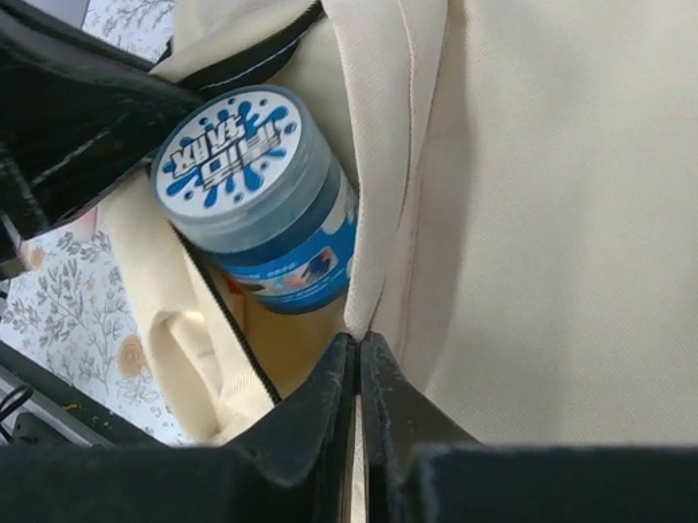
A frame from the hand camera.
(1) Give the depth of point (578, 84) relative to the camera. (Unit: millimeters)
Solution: 190 mm.
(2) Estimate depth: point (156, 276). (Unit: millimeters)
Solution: 239 mm.
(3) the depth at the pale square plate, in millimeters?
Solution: No pale square plate visible.
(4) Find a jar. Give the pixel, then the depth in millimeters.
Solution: (249, 191), 193 mm
